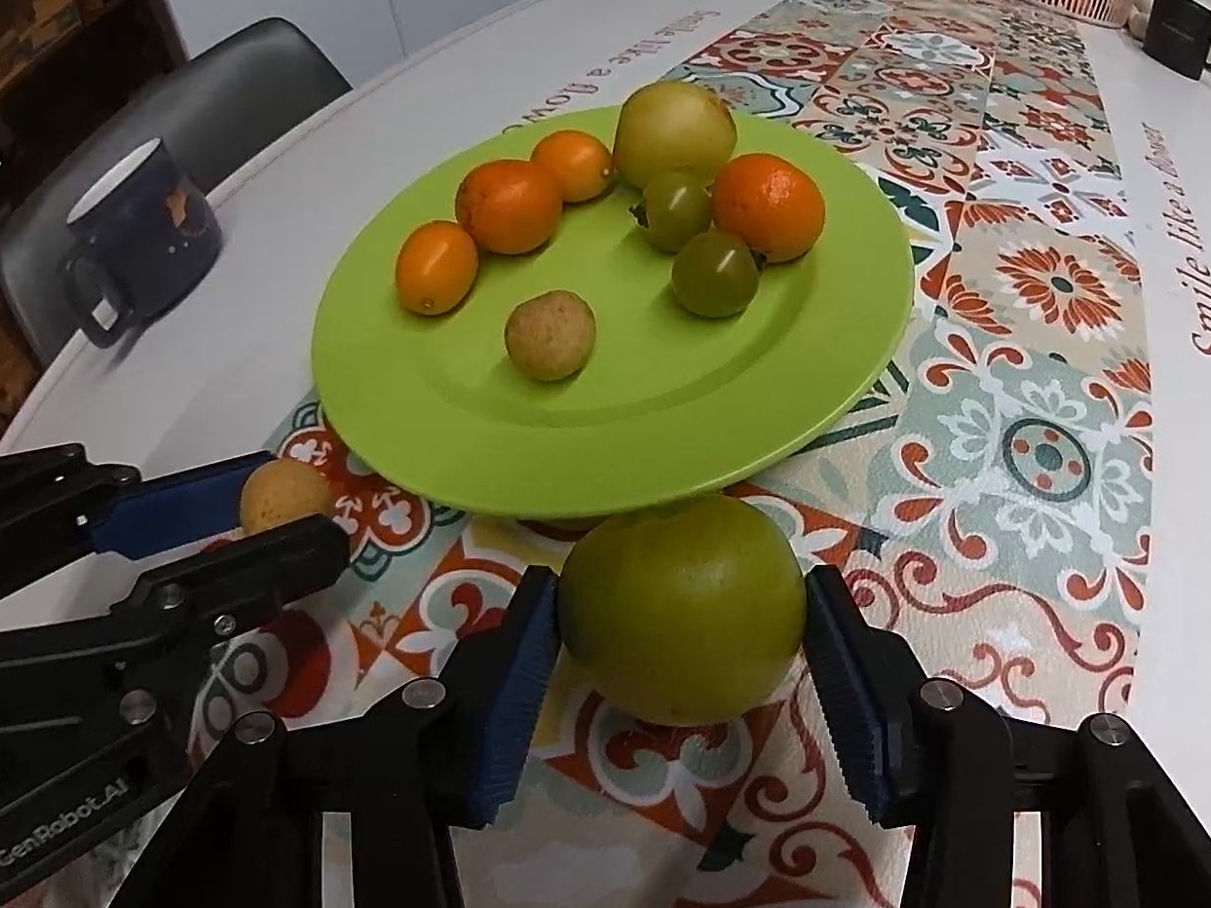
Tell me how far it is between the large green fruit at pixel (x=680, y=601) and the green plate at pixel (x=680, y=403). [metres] Approximately 0.080 metres.
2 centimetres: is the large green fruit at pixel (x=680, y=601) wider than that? Yes.
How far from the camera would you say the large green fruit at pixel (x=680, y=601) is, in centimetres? Approximately 10.2 centimetres.
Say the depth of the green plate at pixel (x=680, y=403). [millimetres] Approximately 173 millimetres.
